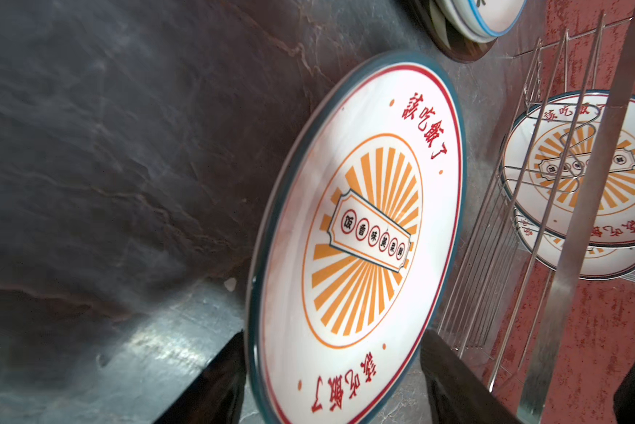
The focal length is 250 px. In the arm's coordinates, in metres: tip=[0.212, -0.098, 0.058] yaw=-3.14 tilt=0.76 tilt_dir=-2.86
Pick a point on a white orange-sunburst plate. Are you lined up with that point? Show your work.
White orange-sunburst plate: at (350, 266)
Where the gripper would land if lowered vertically: (294, 311)
Offset right in the picture ≈ 0.044 m
Offset up in the picture ≈ 0.001 m
Picture right, in the arm's axes = (cos(yaw), sin(yaw)) = (cos(-3.14), sin(-3.14)) = (-1.000, -0.002)
Picture up, in the arm's axes = (-sin(yaw), cos(yaw)) = (0.002, -1.000)
Move = offset right × picture right + offset up × picture up = 0.044 × (-1.000, -0.002) + 0.001 × (0.002, -1.000) = (-0.044, -0.001) m
Target = tip + move = (0.212, -0.098) + (-0.044, -0.001) = (0.168, -0.099) m
Distance to move = √((-0.044)² + (-0.001)²) = 0.044 m
Lined up (within 0.02 m)? 0.044 ≥ 0.02, so no
